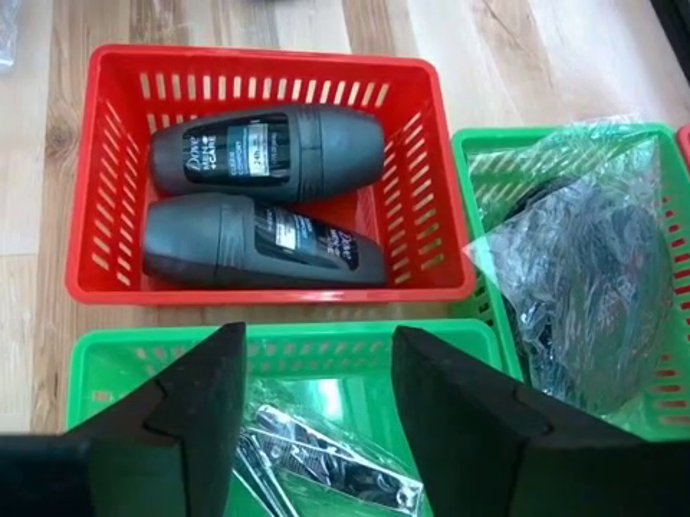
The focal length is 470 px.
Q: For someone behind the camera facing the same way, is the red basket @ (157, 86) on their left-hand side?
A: Yes
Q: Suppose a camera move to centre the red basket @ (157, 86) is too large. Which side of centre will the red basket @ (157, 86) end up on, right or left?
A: Right
